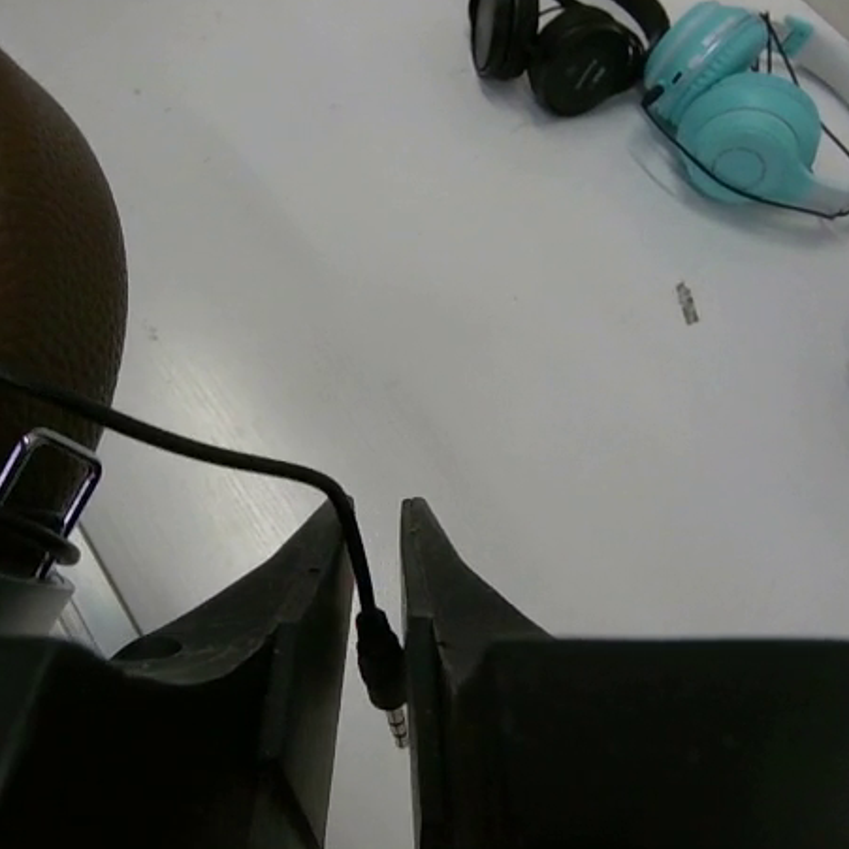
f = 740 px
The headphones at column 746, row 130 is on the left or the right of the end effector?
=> right
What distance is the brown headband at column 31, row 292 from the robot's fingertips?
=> 7.7 cm
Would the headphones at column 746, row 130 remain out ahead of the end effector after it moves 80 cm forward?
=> nope
